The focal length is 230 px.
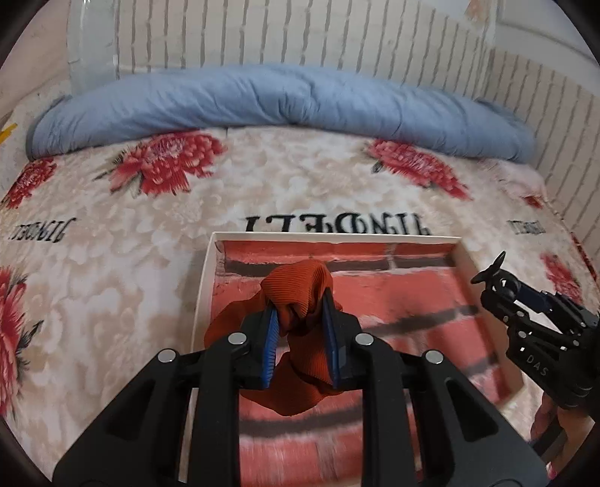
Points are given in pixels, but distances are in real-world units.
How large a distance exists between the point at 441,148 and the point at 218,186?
655 millimetres

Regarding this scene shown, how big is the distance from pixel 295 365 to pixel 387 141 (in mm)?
630

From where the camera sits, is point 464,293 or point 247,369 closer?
point 247,369

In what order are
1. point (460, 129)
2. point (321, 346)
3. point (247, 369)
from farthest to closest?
point (460, 129)
point (321, 346)
point (247, 369)

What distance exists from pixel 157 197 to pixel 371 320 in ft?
1.103

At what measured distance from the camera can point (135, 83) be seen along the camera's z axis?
0.430 metres

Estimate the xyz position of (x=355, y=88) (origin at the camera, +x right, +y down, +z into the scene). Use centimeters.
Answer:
(15.7, -42.2, 54.0)

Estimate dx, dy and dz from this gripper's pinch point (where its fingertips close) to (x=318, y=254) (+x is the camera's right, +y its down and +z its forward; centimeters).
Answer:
(2.1, -1.6, 12.9)

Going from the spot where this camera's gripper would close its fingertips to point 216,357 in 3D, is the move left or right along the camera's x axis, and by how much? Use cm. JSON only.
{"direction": "left", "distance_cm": 2.6}

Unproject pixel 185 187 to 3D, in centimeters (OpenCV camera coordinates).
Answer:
(-18.1, -8.0, 33.1)

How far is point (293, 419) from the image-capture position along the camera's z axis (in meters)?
0.142

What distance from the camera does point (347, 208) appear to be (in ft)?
1.085

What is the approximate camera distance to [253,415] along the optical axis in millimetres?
140

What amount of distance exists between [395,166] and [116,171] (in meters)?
0.600

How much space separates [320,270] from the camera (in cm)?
11.9

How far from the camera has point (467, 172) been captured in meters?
0.553

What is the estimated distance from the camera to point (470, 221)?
0.354 meters

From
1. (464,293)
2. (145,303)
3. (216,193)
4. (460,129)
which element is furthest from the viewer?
(460,129)

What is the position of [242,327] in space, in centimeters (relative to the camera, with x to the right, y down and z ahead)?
(-2.2, 3.5, 8.4)

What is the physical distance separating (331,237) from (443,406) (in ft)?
0.707

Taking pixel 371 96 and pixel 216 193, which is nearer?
pixel 216 193

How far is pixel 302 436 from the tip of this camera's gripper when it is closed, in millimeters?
120

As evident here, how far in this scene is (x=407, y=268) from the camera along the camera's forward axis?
26.8 centimetres

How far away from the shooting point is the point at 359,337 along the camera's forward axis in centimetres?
7.4

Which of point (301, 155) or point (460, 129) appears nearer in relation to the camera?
point (301, 155)

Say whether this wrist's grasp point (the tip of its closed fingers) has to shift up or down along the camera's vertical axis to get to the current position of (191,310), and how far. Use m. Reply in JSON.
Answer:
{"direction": "down", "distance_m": 0.035}

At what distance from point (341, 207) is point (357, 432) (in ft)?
0.923
